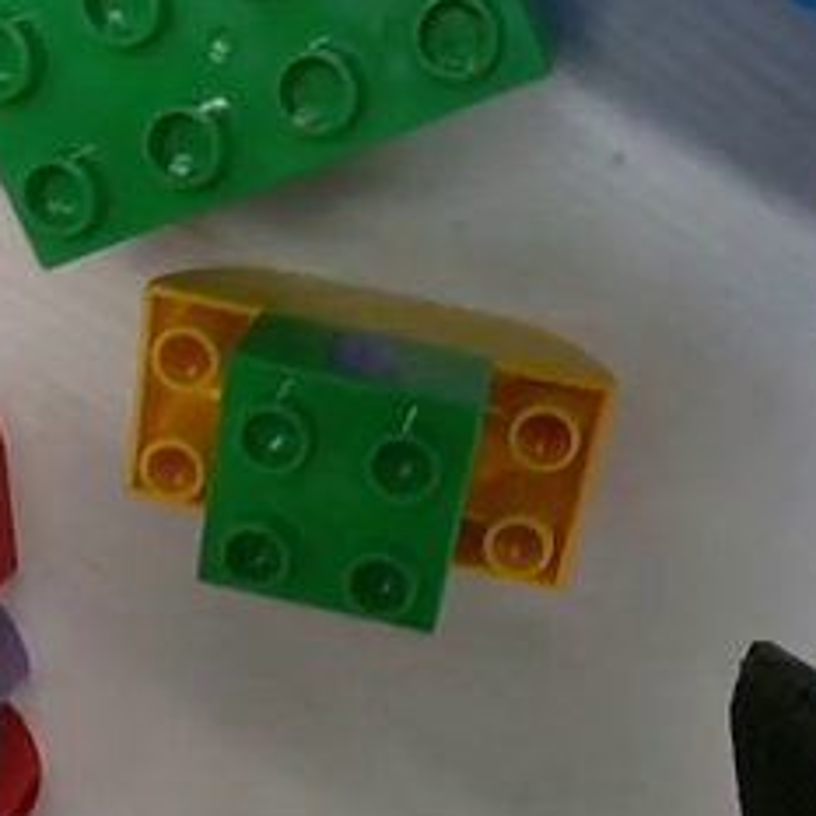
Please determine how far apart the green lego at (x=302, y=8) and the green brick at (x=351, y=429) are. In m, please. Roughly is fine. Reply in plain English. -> Roughly 0.05 metres.
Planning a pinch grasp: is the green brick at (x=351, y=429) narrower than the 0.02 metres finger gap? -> No
